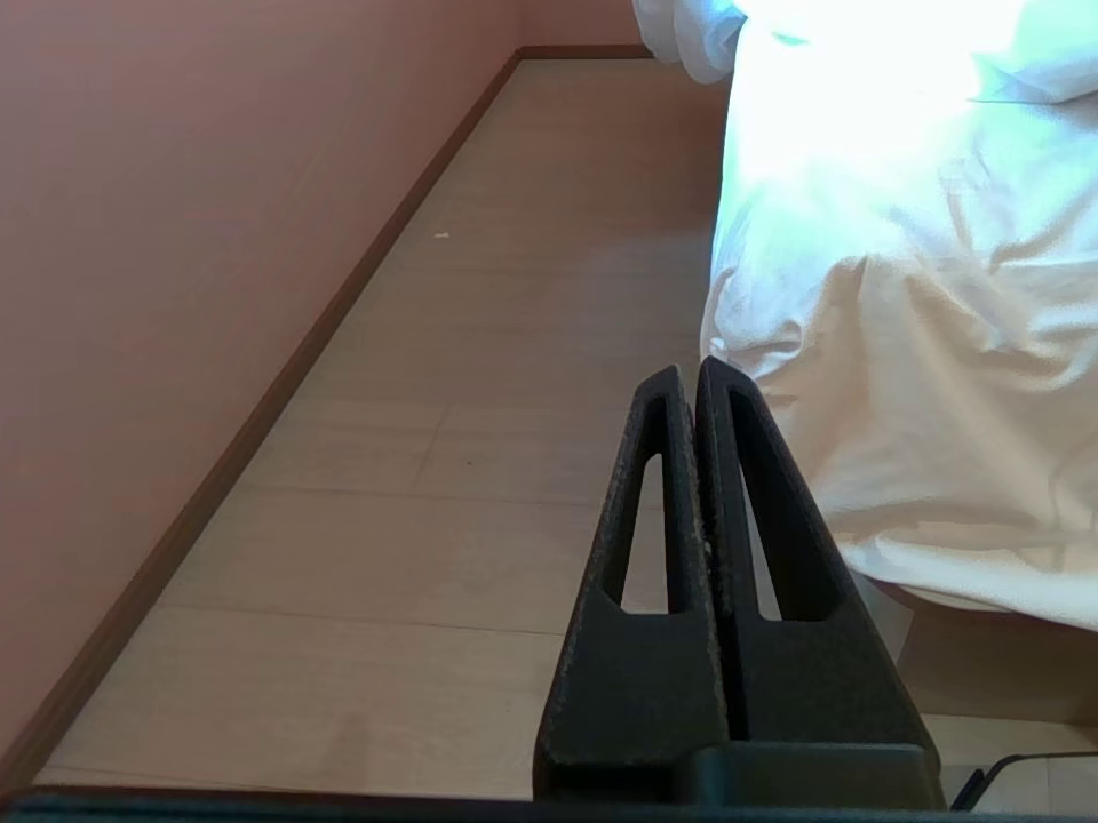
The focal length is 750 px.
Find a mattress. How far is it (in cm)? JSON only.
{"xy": [1039, 338], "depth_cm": 42.5}
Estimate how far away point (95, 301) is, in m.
0.804
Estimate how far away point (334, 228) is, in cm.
130.8
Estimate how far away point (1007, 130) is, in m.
0.457
